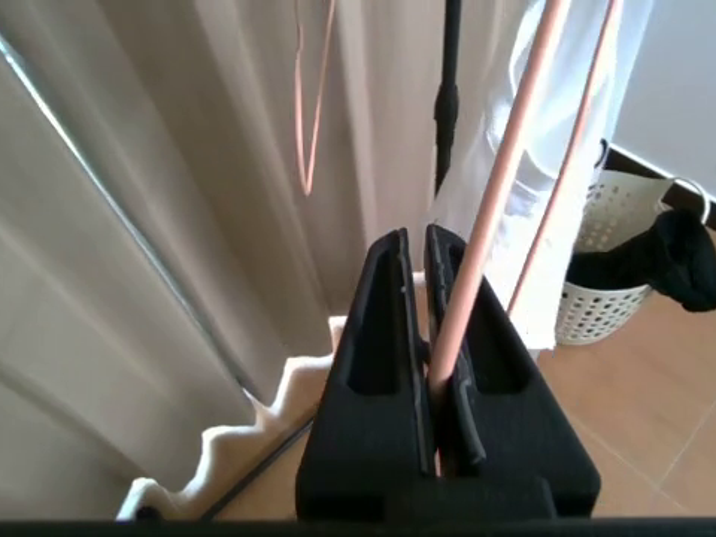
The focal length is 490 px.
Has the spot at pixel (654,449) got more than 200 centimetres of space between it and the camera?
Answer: Nope
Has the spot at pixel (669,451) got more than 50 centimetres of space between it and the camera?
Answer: Yep
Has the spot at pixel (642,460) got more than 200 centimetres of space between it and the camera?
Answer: Nope
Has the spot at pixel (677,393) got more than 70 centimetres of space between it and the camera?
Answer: Yep
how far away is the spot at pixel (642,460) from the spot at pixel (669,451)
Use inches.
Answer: 2.8 inches
